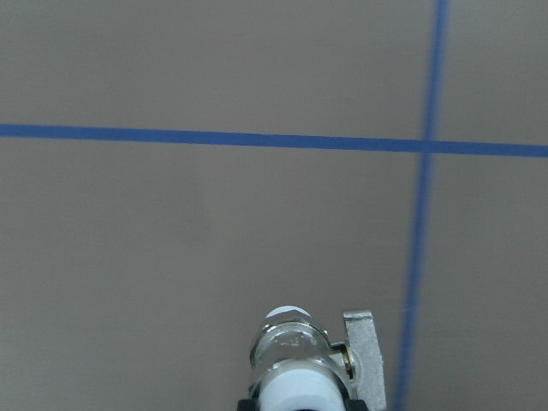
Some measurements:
1. Judging by depth only, is point (271, 337) nearer to the viewer than point (248, 61)?
yes
2. Kindly provide the distance between point (402, 169) and point (271, 337). Answer in cm. Answer in a sentence.
Measured point to point, point (402, 169) and point (271, 337) are 19.9 cm apart.
3. What is the distance between the camera and point (14, 45)? Answer in cm. Answer in a sentence.
The camera is separated from point (14, 45) by 29.3 cm.
